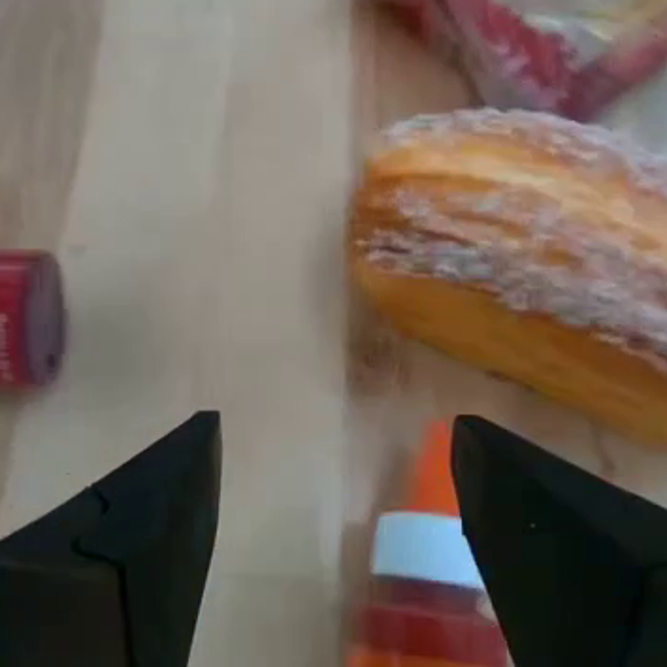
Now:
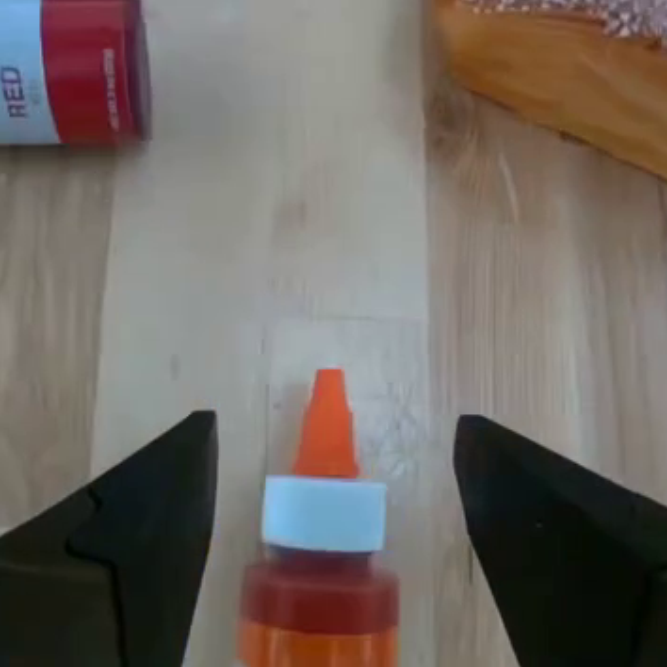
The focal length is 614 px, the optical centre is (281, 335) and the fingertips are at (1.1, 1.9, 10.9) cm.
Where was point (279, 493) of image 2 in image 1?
out of view
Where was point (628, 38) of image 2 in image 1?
[527, 310]
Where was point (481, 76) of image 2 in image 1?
[399, 321]
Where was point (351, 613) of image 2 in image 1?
out of view
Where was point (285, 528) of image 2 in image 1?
out of view
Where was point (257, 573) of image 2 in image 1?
out of view
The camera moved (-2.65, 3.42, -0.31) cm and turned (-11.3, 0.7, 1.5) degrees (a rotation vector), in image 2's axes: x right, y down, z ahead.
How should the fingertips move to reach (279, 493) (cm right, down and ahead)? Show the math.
Match in image 1: out of view, so can't triangulate
Depth ≈ 12.5 cm
Right of the camera = (x - centre x) × depth / focal length = (279 - 281) × 12.5 / 614 = 0.0 cm
Down from the camera = (y - centre y) × depth / focal length = (493 - 335) × 12.5 / 614 = 3.2 cm
Offset = (right, down, depth) - fingertips = (0.0, 3.2, 12.5) - (1.1, 1.9, 10.9) = (-1.1, 1.3, 1.6) cm
Would closing now pinch that exact spot? no
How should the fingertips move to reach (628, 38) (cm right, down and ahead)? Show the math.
Match in image 1: (527, 310)
Lens distortion: small
Corrected for the turn = (527, 310) rotated by (11.3, -0.7, -1.5) degrees = (523, 180)
Shift in y = 180 - 38 = 142 px
Pixels from centre = 180 - 335 = -155 px
Depth = (focal length × move down - pixels from centre × move ahead) / shift = (614 × 3.42 - (-155) × (-0.31)) / 142 = (2099.88 - 48.05) / 142 = 2051.83 / 142 = 14.4 cm
Right of the camera = (x - centre x) × depth / focal length = (628 - 281) × 14.4 / 614 = 8.1 cm
Down from the camera = (y - centre y) × depth / focal length = (38 - 335) × 14.4 / 614 = -7.0 cm
Offset = (right, down, depth) - fingertips = (8.1, -7.0, 14.4) - (1.1, 1.9, 10.9) = (7.0, -8.9, 3.5) cm
Would closing now pinch that exact spot? no
